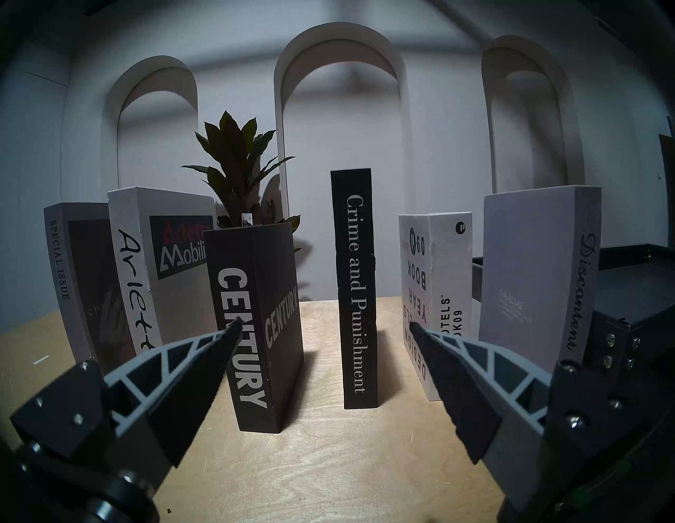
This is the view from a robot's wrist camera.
Question: does the spot at <462, 195> sit closer to the lens than the spot at <507, 277> does
True or false?
Answer: False

Question: Quick one: depth of the spot at <494, 108> (meters)?
Answer: Roughly 1.58m

Question: The spot at <308, 28> is how far from the camera (meters)?
Answer: Roughly 1.36m

Question: From where the camera sits, does the spot at <162, 153> lie nearer than the spot at <302, 430>? True or false?
Answer: False

Question: Distance of the spot at <567, 330> from camera < 0.3m? True or false?
Answer: True

Question: Length of the straight line joining the spot at <494, 108> and the spot at <567, 330> (meters)?
Answer: Roughly 2.02m

Question: How far is the spot at <462, 195> from the spot at <507, 277> (meters)?
Answer: Roughly 1.41m

